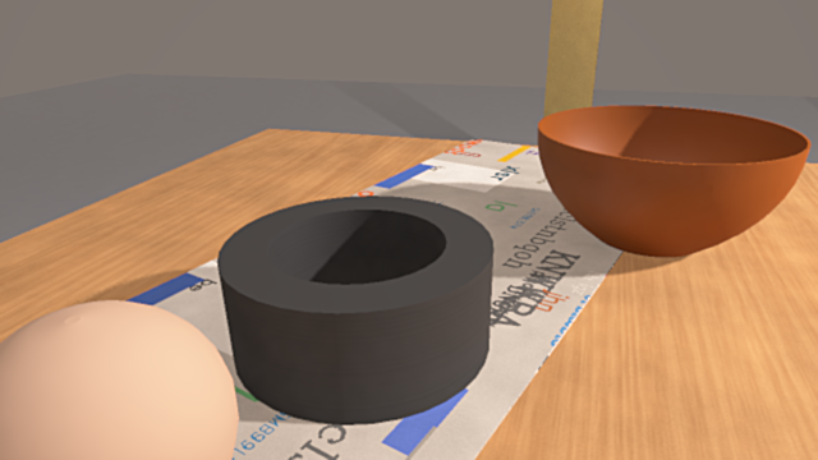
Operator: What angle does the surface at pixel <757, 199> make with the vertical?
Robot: 16 deg
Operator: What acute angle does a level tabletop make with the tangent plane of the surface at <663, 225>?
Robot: 60 deg
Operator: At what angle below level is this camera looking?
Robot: 23 deg
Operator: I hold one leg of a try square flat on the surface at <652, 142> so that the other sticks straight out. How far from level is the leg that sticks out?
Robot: 19 deg
